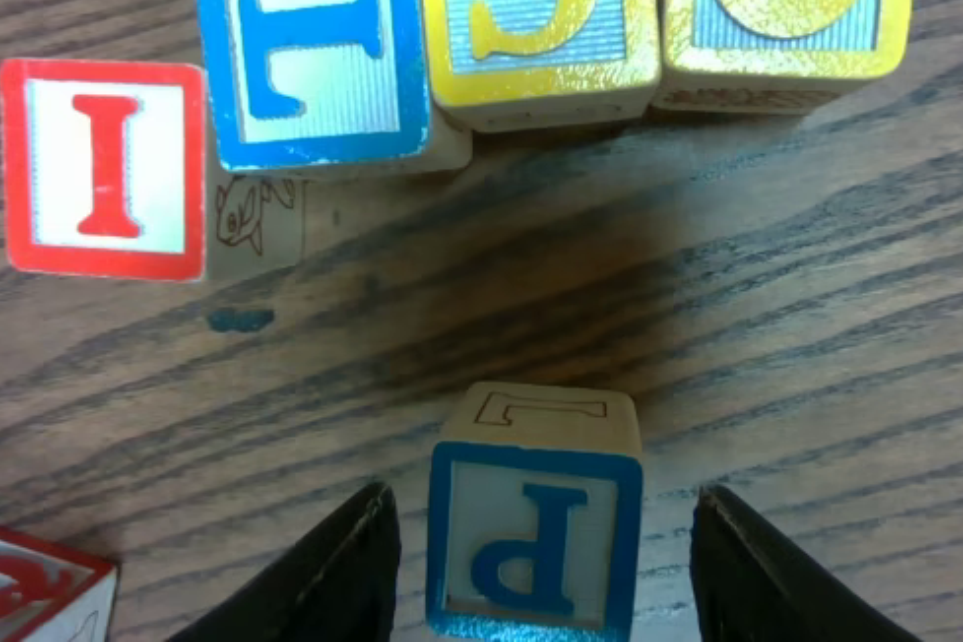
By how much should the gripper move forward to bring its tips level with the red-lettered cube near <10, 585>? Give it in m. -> approximately 0.010 meters
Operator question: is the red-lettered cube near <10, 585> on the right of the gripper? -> no
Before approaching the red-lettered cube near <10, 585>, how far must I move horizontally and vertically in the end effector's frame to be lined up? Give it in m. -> left: 0.097 meters, then down: 0.027 meters
